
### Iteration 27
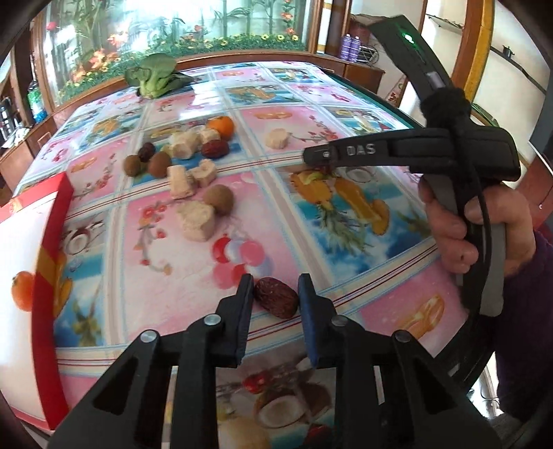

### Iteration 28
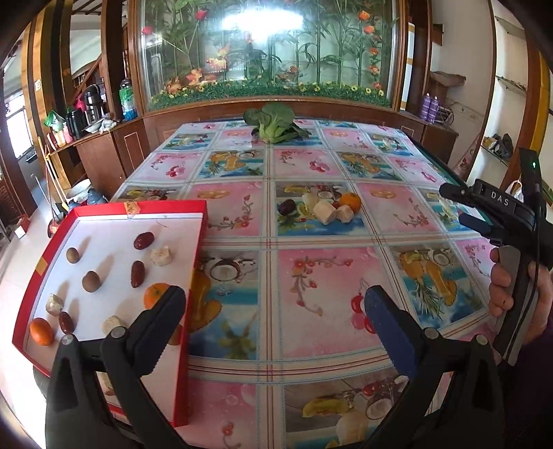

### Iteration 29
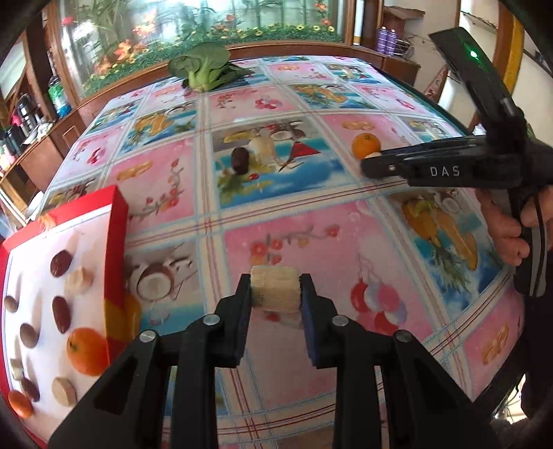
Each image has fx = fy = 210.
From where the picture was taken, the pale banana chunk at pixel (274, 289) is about 4.1 inches away.
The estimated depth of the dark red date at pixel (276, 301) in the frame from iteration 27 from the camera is 4.3 inches.
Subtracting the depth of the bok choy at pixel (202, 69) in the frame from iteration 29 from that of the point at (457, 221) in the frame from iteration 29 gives -5.3 inches.
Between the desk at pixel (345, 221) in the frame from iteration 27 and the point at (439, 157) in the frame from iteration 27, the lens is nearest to the point at (439, 157) in the frame from iteration 27.
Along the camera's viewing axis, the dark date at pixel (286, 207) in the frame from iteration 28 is 11.1 inches out.
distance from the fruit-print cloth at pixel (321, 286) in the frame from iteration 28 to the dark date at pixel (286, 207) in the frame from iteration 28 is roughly 4.7 inches
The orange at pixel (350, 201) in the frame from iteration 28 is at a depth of 10.9 inches.
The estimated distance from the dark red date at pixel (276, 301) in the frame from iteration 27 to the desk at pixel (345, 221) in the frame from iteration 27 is 3.5 inches.
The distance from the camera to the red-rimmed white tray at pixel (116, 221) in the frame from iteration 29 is 5.6 inches.
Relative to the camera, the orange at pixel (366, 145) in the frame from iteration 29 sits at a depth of 7.3 inches.
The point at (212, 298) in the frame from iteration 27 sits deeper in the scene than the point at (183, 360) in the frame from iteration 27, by 2.7 inches.
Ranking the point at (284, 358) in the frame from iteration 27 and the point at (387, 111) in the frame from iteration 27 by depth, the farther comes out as the point at (387, 111) in the frame from iteration 27.
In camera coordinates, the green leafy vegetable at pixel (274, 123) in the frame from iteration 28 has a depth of 17.6 inches.
